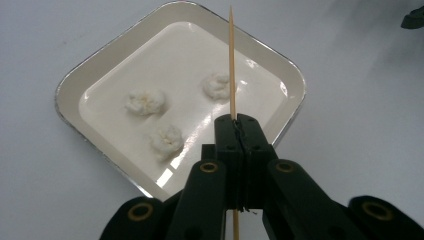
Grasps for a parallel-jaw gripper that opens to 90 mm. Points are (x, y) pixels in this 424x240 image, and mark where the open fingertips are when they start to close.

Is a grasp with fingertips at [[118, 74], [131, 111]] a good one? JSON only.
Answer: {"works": false, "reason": "finger_hits_object"}

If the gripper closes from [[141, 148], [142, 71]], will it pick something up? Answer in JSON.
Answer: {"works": false, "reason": "blocked"}

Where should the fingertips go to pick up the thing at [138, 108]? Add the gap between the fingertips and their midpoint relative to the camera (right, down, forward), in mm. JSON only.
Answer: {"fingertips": [[142, 86], [152, 127]], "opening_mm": 37, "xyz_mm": [-51, -11, 170]}

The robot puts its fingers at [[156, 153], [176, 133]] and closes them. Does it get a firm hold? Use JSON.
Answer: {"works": false, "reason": "too_narrow"}

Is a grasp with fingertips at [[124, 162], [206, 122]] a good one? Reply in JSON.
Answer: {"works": false, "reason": "blocked"}

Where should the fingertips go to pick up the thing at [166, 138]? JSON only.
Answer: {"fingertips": [[137, 150], [195, 131]]}

